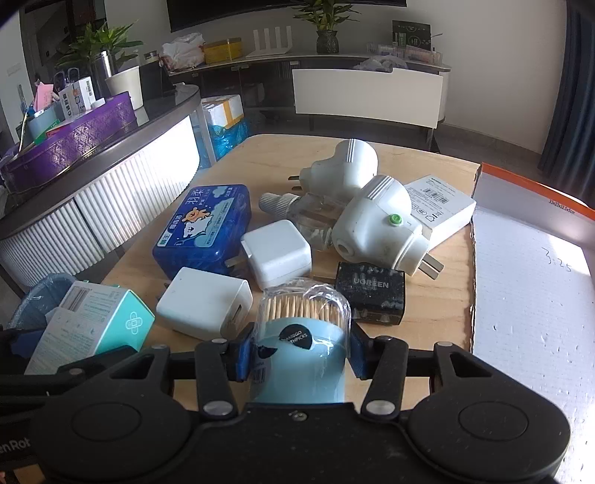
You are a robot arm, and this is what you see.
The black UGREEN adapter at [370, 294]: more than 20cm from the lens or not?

No.

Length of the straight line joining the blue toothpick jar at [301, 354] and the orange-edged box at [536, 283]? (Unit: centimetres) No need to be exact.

About 21cm.

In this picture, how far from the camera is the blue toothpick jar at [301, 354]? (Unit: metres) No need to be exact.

That's 0.10m.

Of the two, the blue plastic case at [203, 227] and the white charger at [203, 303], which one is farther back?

Looks like the blue plastic case.

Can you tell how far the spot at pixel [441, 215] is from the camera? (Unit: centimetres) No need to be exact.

About 20cm from the camera.

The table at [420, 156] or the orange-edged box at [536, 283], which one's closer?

The orange-edged box is nearer.

